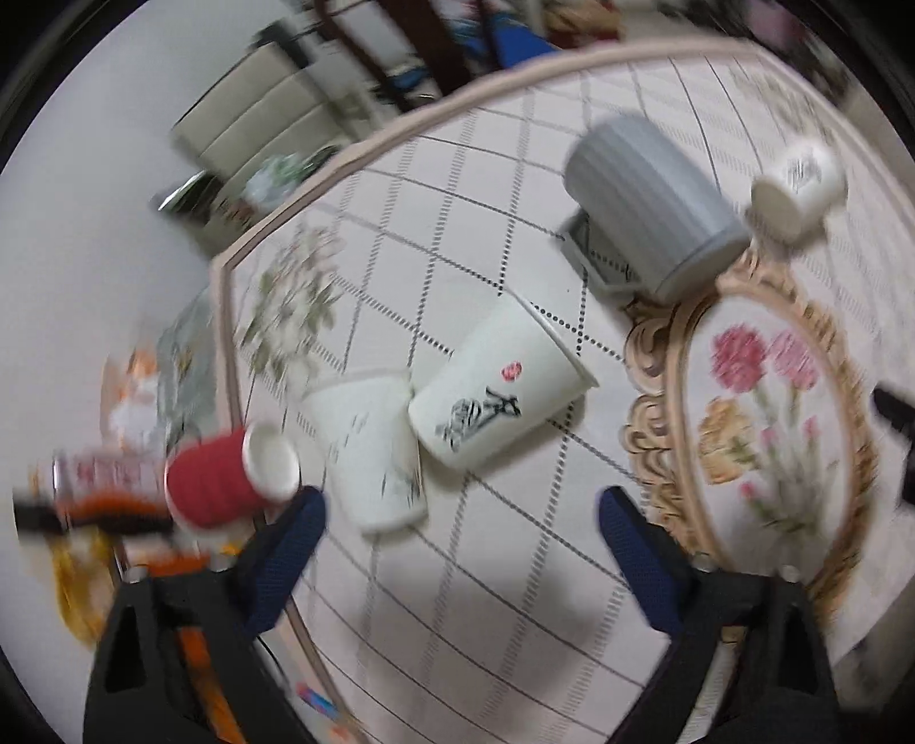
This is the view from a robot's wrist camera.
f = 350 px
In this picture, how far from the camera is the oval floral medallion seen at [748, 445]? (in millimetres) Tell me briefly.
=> The oval floral medallion seen at [748, 445] appears at a camera distance of 180 mm.
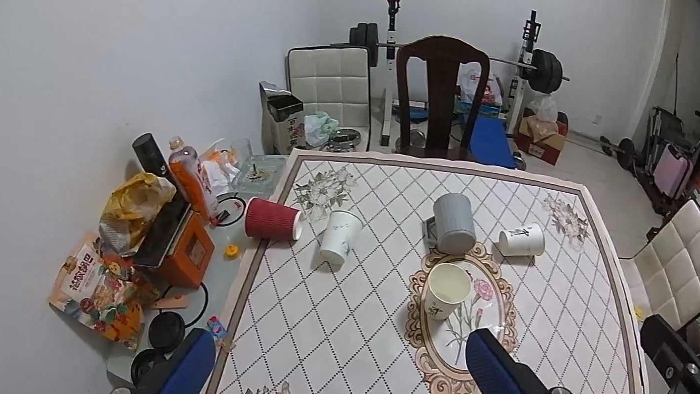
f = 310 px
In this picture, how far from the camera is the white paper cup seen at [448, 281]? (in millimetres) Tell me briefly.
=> The white paper cup seen at [448, 281] appears at a camera distance of 462 mm.
